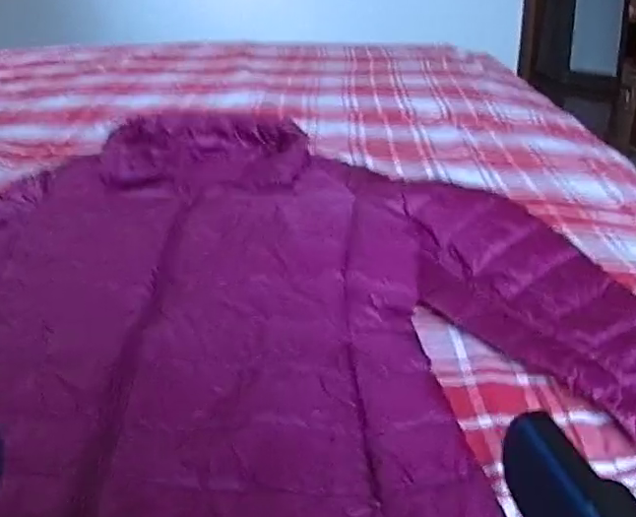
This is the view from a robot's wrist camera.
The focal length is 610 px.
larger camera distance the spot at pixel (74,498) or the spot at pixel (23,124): the spot at pixel (23,124)
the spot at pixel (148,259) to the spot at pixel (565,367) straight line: 0.328 m
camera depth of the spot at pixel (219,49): 1.418 m
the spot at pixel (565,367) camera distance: 0.373 m
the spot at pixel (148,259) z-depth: 0.476 m
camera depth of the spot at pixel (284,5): 2.304 m
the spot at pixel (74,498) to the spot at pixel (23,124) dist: 0.759 m
